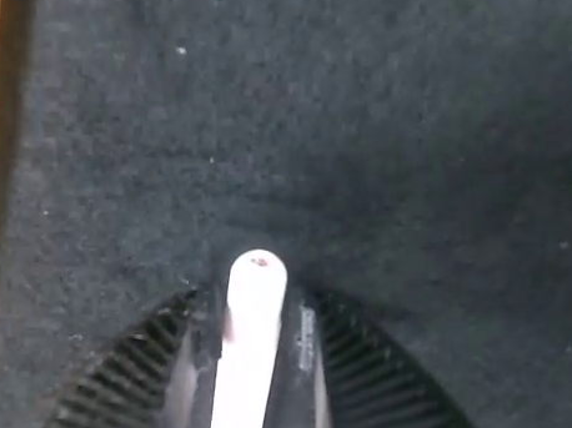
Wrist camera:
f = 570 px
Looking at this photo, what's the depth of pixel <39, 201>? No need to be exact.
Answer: 110 millimeters
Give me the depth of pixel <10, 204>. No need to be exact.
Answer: 111 millimeters
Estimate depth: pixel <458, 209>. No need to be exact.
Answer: 104 millimeters
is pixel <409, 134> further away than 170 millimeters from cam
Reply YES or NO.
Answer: NO
